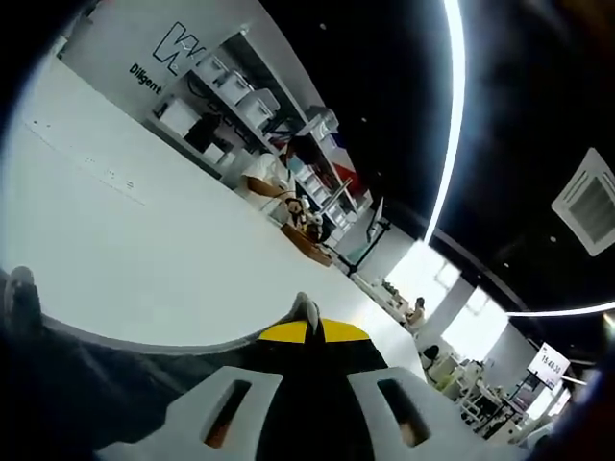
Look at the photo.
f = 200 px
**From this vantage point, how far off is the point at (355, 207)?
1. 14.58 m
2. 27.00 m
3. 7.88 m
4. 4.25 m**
4.

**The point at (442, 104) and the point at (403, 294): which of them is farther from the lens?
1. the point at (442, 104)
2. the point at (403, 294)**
2.

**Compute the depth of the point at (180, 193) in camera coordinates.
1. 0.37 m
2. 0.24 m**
1.

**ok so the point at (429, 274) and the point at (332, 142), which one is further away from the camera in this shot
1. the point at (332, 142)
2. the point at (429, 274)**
2.

